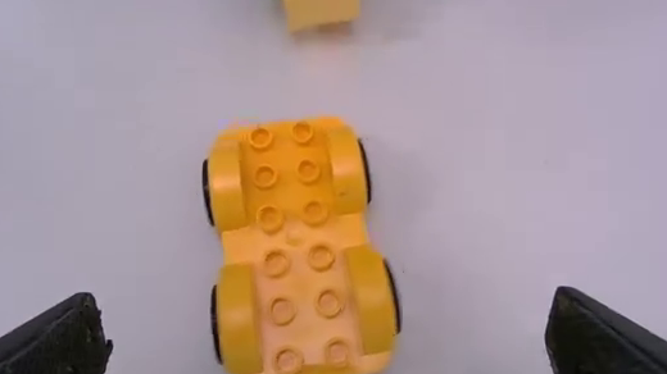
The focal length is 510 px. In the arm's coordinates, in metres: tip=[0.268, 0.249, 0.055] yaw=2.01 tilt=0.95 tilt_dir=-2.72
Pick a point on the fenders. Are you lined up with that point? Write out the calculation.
Fenders: at (239, 320)
Spot straight below the gripper: (321, 354)
Offset right in the image ≈ -0.024 m
Offset up in the image ≈ 0.009 m
Image right, in the arm's axes = (cos(yaw), sin(yaw)) = (cos(2.01), sin(2.01)) = (-0.425, 0.905)
Image up, in the arm's axes = (-sin(yaw), cos(yaw)) = (-0.905, -0.425)
Move = offset right * image right + offset up * image up = -0.024 * (-0.425, 0.905) + 0.009 * (-0.905, -0.425) = (0.002, -0.026) m
New position = tip + move = (0.268, 0.249) + (0.002, -0.026) = (0.270, 0.223) m
Distance to move = sqrt(0.002^2 + (-0.026)^2) = 0.026 m
Lined up (within 0.02 m)? 0.026 >= 0.02, so no
